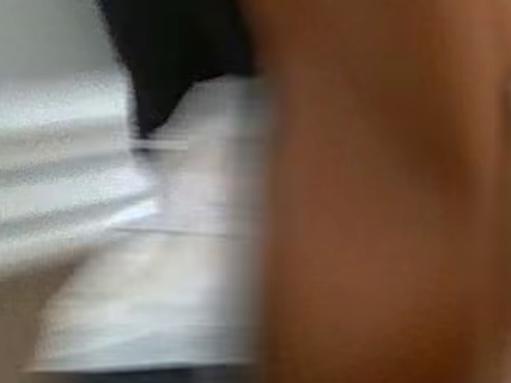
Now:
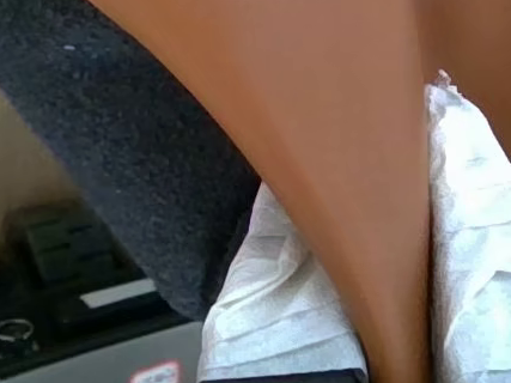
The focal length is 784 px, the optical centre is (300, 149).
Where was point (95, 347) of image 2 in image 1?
out of view
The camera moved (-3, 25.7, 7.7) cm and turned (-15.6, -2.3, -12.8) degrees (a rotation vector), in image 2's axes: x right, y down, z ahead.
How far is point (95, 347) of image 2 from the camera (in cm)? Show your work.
In image 1: out of view, so can't triangulate
Depth ≈ 42.8 cm
